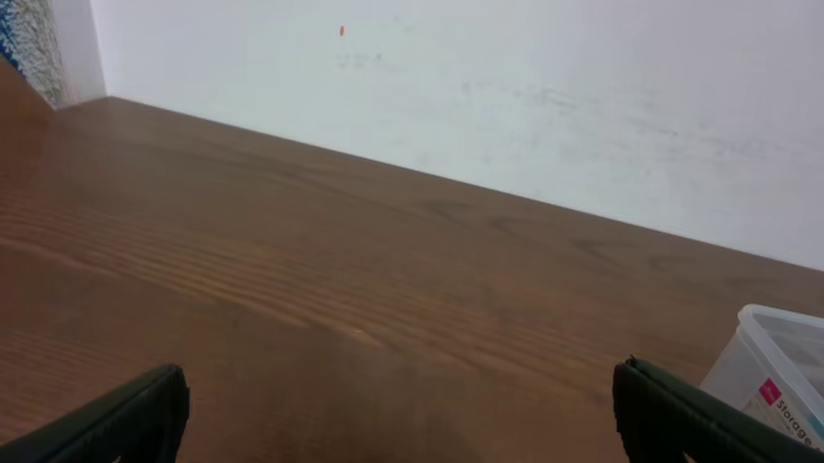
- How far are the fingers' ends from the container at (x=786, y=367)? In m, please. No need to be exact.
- 0.27 m
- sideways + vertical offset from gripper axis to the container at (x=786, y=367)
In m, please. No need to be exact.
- 0.22 m right, 0.11 m down
